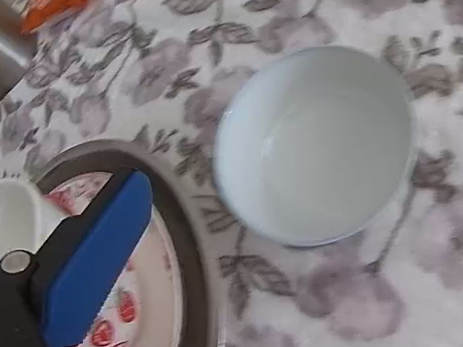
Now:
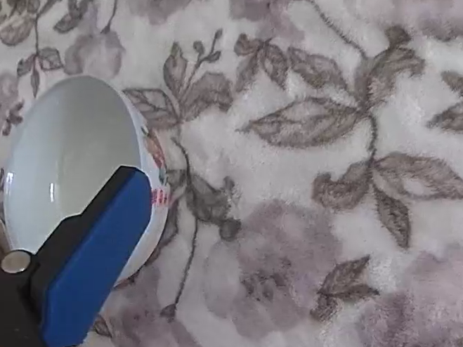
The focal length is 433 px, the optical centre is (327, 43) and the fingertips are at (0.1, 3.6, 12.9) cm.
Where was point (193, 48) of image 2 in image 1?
[411, 42]
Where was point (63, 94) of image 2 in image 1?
[301, 61]
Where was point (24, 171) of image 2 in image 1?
[240, 125]
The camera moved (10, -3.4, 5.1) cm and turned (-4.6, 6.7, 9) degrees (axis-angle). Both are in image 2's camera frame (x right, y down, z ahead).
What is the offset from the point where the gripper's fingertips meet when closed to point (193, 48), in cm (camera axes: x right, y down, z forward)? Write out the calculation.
Match in image 1: (411, 42)
Lens distortion: small
With the camera's turn undone = (411, 42) rotated by (4.6, -6.7, -9) degrees = (356, -2)
Shift in x = 356 − 193 = 163 px
Pixels from centre = 356 − 327 = 29 px
Depth = (focal length × move right − pixels from centre × move ahead) / shift = (433 × 10 − 29 × 5.1) / 163 = (4330 − 147.9) / 163 = 4182.1 / 163 = 25.7 cm
Right of the camera ≈ -8.2 cm
Down from the camera ≈ 0.3 cm
Offset = (right, down, depth) − fingertips = (-8.2, 0.3, 25.7) − (0.1, 3.6, 12.9) = (-8.3, -3.3, 12.8) cm
Would the fingertips close on that exact spot? no
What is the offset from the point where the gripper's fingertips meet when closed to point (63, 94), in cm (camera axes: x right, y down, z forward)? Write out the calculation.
Match in image 1: (301, 61)
Lens distortion: too large to triangulate
Depth by eye ≈ 20.3 cm
Right of the camera ≈ -14.4 cm
Down from the camera ≈ 2.8 cm
Offset = (right, down, depth) − fingertips = (-14.4, 2.8, 20.3) − (0.1, 3.6, 12.9) = (-14.5, -0.8, 7.4) cm
Would the fingertips close on that exact spot? no
